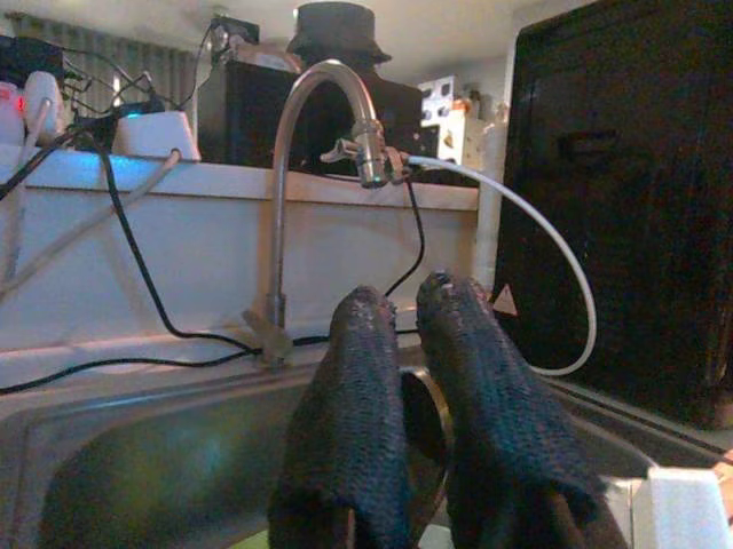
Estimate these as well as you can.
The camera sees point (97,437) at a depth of 16 inches.
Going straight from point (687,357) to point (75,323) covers 25 inches.
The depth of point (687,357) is 18 inches.
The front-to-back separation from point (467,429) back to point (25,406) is 14 inches.
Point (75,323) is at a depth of 19 inches.
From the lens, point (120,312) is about 20 inches away.
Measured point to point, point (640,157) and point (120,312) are 23 inches apart.
